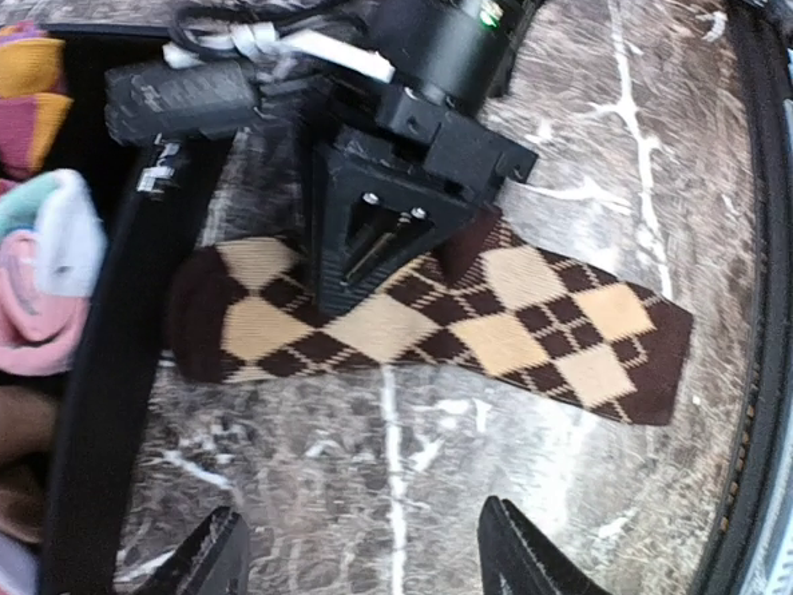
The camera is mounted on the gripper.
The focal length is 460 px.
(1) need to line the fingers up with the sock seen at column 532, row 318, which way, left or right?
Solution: Right.
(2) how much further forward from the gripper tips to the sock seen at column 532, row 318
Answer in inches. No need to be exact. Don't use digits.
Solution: Five inches.
